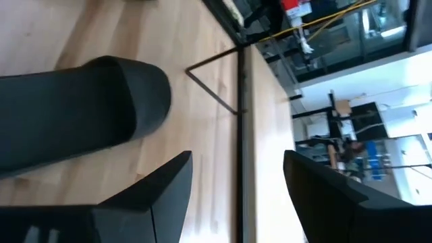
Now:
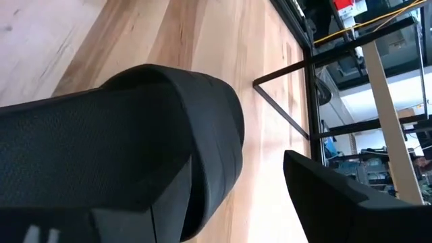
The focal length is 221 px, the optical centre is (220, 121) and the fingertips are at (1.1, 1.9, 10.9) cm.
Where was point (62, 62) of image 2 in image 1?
[56, 53]
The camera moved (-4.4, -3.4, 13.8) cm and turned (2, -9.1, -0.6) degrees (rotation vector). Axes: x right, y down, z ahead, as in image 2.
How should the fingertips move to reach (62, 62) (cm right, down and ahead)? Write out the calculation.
In image 1: (56, 53)
Lens distortion: small
Corrected for the turn = (56, 53) rotated by (-2, 9.1, 0.6) degrees = (107, 66)
Disparity in x = 107 - 62 = 45 px
Pixels from centre = 107 - 220 = -113 px
Depth = (focal length · move right - pixels from centre · move ahead) / disparity = (221 · (-4.4) - (-113) · 13.8) / 45 = (-972.4 - (-1559.4)) / 45 = 587 / 45 = 13.0 cm
Right of the camera ≈ -9.4 cm
Down from the camera ≈ -3.6 cm
From the fingertips = (right, down, depth) - fingertips = (-9.4, -3.6, 13.0) - (1.1, 1.9, 10.9) = (-10.5, -5.5, 2.1) cm
Would closing now pinch that exact spot? no
